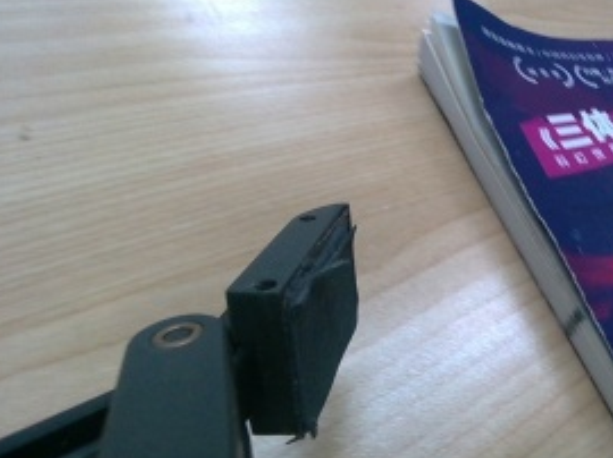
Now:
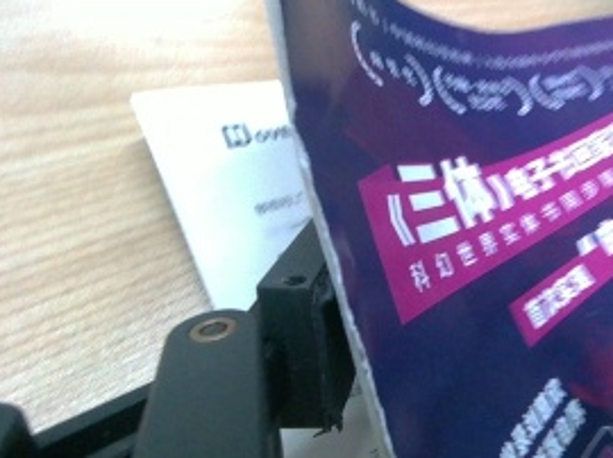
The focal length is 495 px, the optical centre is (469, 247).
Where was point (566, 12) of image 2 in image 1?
out of view
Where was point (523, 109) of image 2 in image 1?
out of view
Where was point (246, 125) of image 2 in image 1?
hidden
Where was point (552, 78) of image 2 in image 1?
out of view
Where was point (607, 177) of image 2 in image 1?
out of view
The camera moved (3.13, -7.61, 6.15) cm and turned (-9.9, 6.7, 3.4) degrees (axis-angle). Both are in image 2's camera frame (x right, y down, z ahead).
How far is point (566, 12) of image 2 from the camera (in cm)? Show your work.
In image 1: out of view, so can't triangulate
Estimated depth ~ 20.1 cm
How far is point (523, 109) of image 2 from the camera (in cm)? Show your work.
In image 1: out of view, so can't triangulate
Estimated depth ~ 15.3 cm
